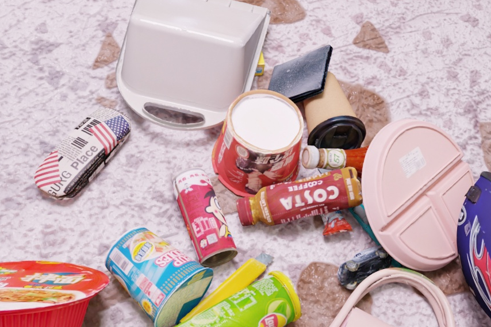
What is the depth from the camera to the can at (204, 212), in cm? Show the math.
Edge pixels: (185, 170), (221, 265)
True size parallel to the image plane ≈ 13.9 cm
Apparent size = √((221 - 185)² + (265 - 170)²) = 102 px
Focal length ≈ 530 px
Distance = focal length × true size / apparent size = 530 × 13.9 / 102 = 72.2 cm
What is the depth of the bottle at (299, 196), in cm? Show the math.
Edge pixels: (237, 213), (361, 185)
True size parallel to the image plane ≈ 18.0 cm
Apparent size = √((361 - 237)² + (213 - 185)²) = 127 px
Distance = focal length × true size / apparent size = 530 × 18.0 / 127 = 75.1 cm
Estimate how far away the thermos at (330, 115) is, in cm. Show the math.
Edge pixels: (329, 72), (329, 148)
True size parallel to the image plane ≈ 12.1 cm
Apparent size = 148 - 72 = 76 px
Distance = focal length × true size / apparent size = 530 × 12.1 / 76 = 84.4 cm
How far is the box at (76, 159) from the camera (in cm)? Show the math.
Edge pixels: (122, 113), (45, 193)
True size parallel to the image plane ≈ 15.8 cm
Apparent size = √((122 - 45)² + (193 - 113)²) = 111 px
Distance = focal length × true size / apparent size = 530 × 15.8 / 111 = 75.4 cm
